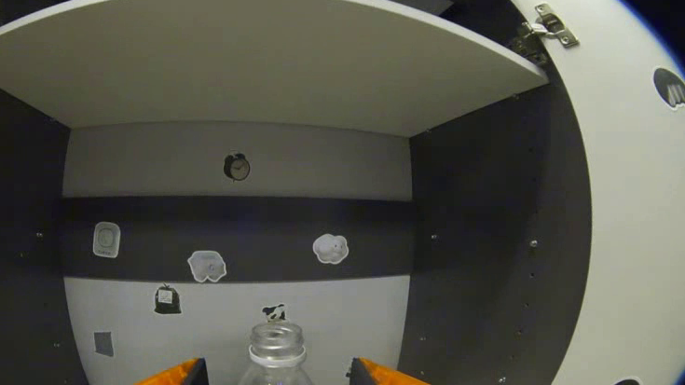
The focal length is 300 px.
Input: Pixel (497,226): less than 20 cm from camera?
Output: no
Input: I need to know if pixel (527,323) is closer than 50 cm to the camera.
Output: yes
Input: Work out how far pixel (319,20) is from the camera's viewpoint. (Unit: cm)
Output: 16.5 cm
Input: From the camera, how far is pixel (287,110) in cm?
Output: 32.2 cm
Input: Find the distance between pixel (435,309) and pixel (497,226). (Unit: cm)
Output: 14.4 cm
Input: Report the depth value at pixel (435,309). (Unit: cm)
Output: 33.1 cm
Input: If you stretched a string from pixel (527,323) straight to pixel (480,193), how long would it be in cm?
Output: 15.3 cm
Input: How far does the camera sit from pixel (480,193) in cm?
Output: 29.3 cm
